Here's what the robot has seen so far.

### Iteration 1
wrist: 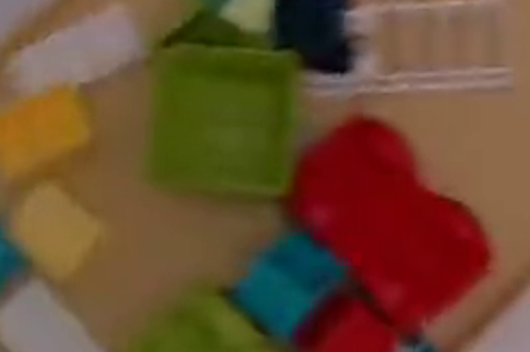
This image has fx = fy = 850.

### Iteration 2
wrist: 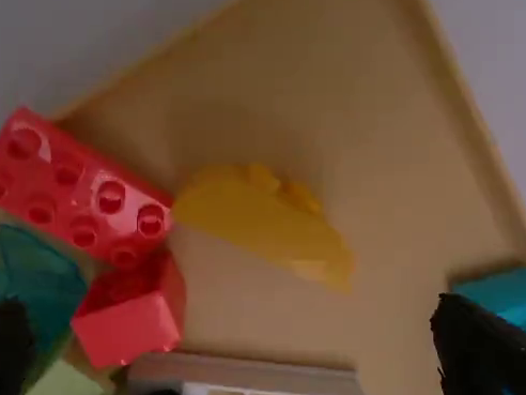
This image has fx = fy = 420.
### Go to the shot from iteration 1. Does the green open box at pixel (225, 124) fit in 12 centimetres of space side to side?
yes

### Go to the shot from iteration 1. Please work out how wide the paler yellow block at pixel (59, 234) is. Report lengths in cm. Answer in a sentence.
A gripper closing on the paler yellow block at pixel (59, 234) needs an opening of about 4.1 centimetres.

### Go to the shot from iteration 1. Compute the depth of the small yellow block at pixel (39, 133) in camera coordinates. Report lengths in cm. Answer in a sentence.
The distance from the camera to the small yellow block at pixel (39, 133) is 39.6 centimetres.

